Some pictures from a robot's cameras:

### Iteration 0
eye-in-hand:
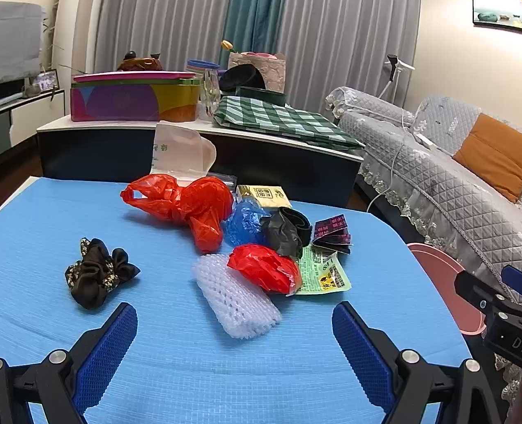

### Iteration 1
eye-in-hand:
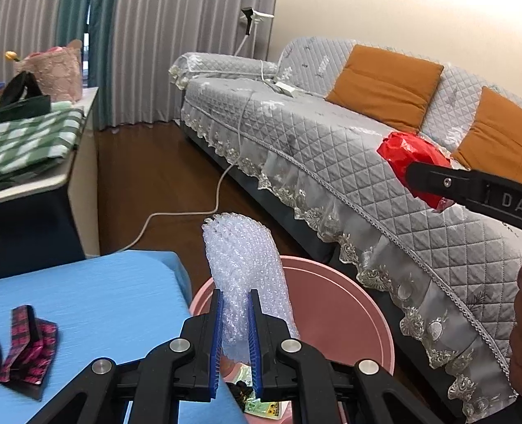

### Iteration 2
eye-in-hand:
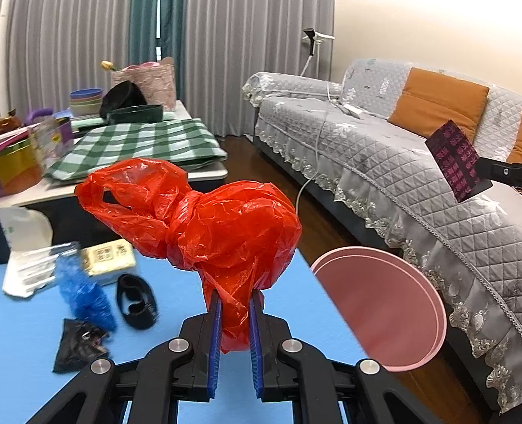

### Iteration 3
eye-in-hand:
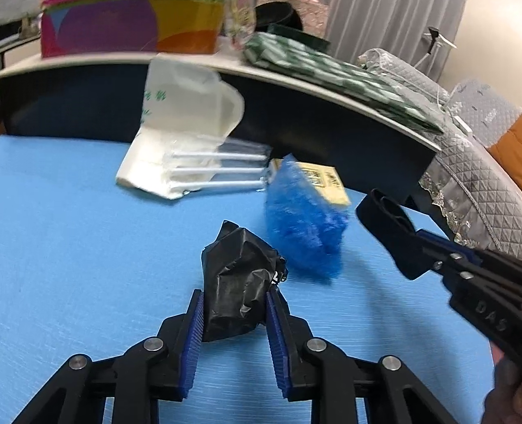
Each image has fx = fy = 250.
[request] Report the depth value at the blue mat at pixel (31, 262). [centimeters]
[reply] 12.4
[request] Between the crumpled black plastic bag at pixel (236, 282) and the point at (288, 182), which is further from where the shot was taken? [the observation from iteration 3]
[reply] point at (288, 182)
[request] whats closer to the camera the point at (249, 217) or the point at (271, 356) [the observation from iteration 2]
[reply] point at (271, 356)
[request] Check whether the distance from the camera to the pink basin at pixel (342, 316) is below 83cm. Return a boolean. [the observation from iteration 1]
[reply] True
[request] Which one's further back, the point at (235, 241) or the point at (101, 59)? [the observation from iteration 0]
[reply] point at (101, 59)
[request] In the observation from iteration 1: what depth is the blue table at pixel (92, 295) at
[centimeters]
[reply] 19.5
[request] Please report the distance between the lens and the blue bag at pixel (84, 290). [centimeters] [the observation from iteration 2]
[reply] 18.8
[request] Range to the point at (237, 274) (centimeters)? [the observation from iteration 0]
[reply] 21.9
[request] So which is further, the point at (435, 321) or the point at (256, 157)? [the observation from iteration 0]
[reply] point at (256, 157)
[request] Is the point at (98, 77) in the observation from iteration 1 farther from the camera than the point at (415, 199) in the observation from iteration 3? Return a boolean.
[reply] True
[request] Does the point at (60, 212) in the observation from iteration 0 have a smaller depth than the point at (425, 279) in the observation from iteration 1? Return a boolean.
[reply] True
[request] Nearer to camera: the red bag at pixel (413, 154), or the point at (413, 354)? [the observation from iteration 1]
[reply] red bag at pixel (413, 154)
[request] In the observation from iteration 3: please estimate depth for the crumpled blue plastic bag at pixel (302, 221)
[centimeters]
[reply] 16.7
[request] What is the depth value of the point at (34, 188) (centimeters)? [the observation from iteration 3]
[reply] 16.8
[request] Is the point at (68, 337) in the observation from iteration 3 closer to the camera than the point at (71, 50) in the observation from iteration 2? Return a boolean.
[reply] True
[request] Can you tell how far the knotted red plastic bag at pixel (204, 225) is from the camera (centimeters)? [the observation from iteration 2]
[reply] 11.6
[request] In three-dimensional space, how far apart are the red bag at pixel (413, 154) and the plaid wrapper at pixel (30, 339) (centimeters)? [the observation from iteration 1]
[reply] 31.6
